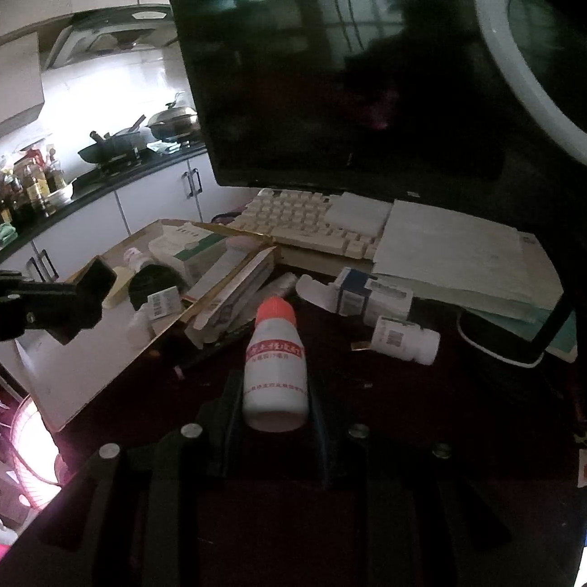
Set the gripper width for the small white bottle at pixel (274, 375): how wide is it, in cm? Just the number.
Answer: 2.4
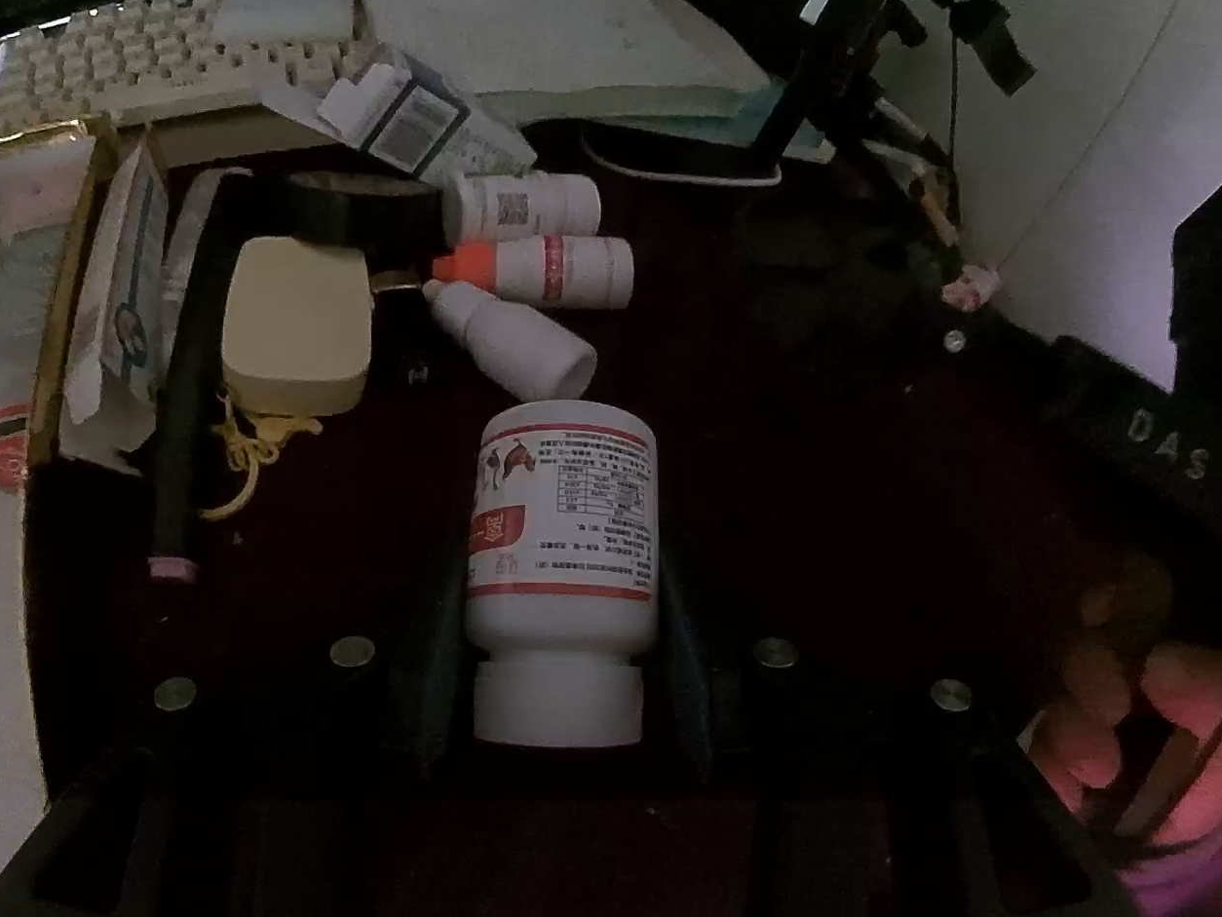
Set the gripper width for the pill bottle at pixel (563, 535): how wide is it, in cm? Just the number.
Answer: 3.2
